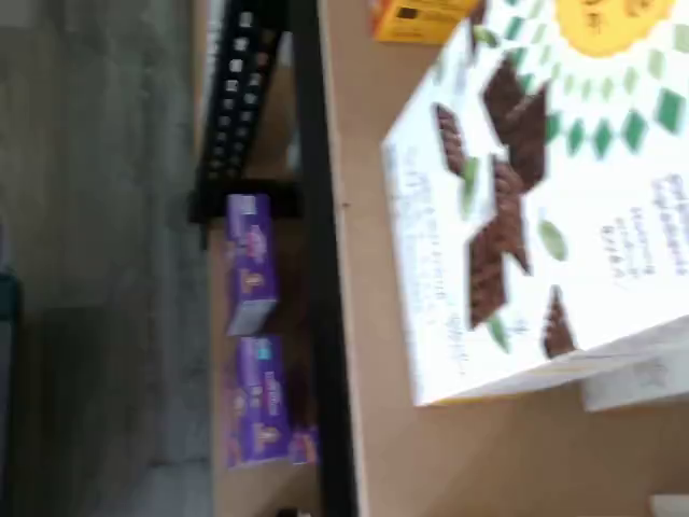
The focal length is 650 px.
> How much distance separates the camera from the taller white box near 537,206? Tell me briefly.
The taller white box near 537,206 is at a depth of 21.1cm.
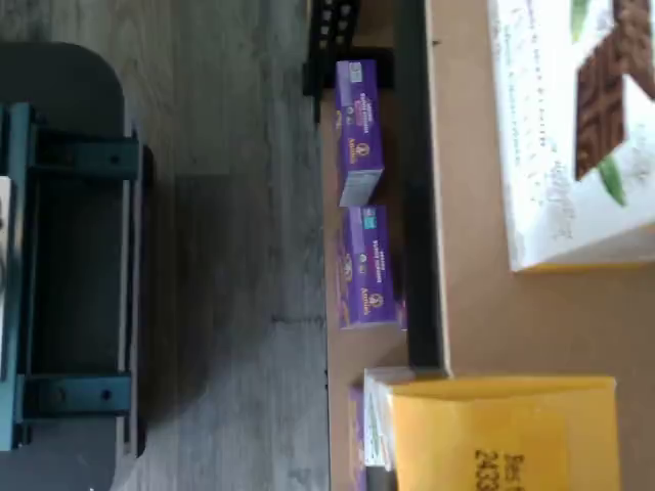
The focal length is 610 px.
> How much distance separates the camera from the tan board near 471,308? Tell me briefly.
The tan board near 471,308 is at a depth of 26.3cm.
